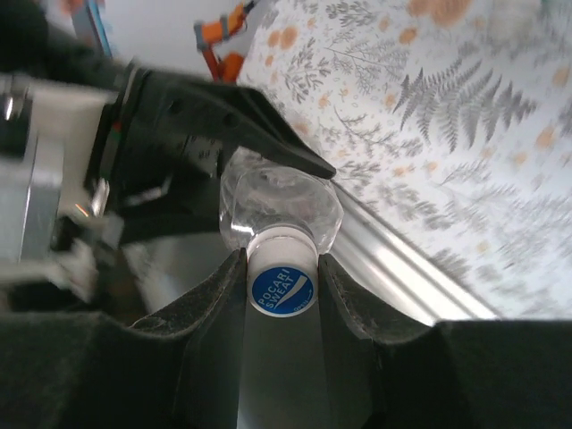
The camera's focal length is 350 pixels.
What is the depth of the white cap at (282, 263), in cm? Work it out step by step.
True size ≈ 3.6 cm
Edge pixels: (282, 226), (282, 316)
Apparent size = 316 − 226 = 90 px
Distance from the camera = focal length × true size / apparent size = 350 × 3.6 / 90 = 14.0 cm
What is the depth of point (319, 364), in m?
0.516
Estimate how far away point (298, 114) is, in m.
0.578
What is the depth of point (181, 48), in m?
0.680
